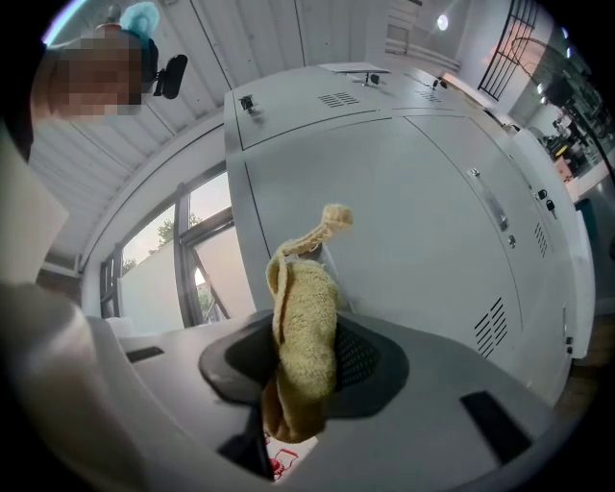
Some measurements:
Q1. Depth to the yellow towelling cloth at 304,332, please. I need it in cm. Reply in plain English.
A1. The camera is 7.2 cm from the yellow towelling cloth at 304,332.

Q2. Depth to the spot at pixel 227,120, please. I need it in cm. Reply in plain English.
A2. The camera is 24.9 cm from the spot at pixel 227,120.

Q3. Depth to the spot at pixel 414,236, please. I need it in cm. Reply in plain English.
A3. The camera is 13.0 cm from the spot at pixel 414,236.

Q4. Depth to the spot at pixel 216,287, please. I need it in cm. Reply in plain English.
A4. The camera is 105.0 cm from the spot at pixel 216,287.

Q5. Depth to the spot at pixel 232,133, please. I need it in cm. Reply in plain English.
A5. The camera is 22.5 cm from the spot at pixel 232,133.

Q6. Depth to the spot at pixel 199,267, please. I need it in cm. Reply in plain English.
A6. The camera is 109.3 cm from the spot at pixel 199,267.

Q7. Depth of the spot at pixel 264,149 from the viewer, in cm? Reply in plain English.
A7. Maybe 19.2 cm.

